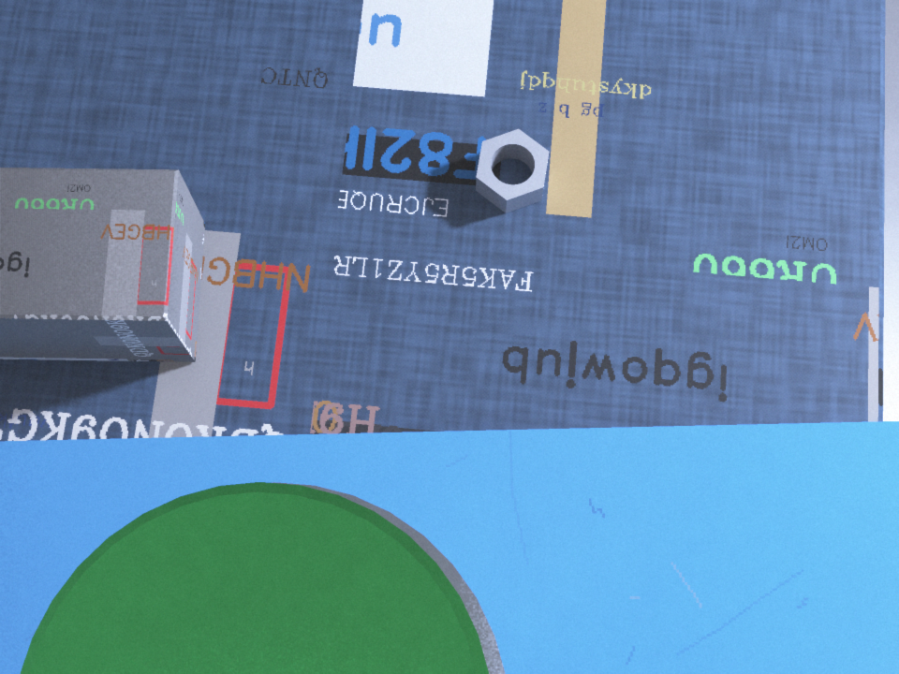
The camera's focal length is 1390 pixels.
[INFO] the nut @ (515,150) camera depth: 0.399 m
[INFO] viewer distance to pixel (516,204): 0.396 m
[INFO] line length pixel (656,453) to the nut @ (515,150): 0.096 m
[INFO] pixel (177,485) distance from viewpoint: 0.375 m
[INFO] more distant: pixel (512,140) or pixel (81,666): pixel (512,140)
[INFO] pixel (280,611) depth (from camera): 0.216 m
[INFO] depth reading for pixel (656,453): 0.377 m
